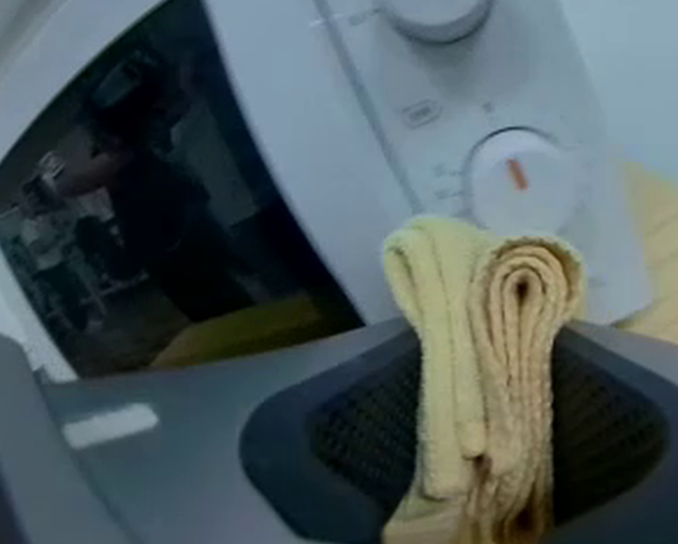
Question: For this image, is the folded yellow cloth @ (482,332) less than 11 centimeters away from the camera?
Answer: Yep

Question: What depth does the camera see the point at (313,82) at? Round it.
Answer: 10 centimeters

Question: What's the z-distance of the point at (209,209) from the camera? Round it.
Answer: 16 centimeters

Question: In this image, is the point at (505,440) over 4.2 centimeters away from the camera?
Answer: Yep

Question: Estimate the camera's range to the point at (528,438). Round it.
Answer: 9 centimeters

Question: Report the point-to-point distance between the point at (630,392) and the folded yellow cloth @ (482,332). Round it.
Answer: 4 centimeters

Question: In terms of depth, which comes first from the camera: the point at (179,98) or the point at (214,332)?
Answer: The point at (179,98)

Question: Estimate, in the real 3D scene, the distance from the point at (505,440) to the point at (313,82). Round it.
Answer: 11 centimeters

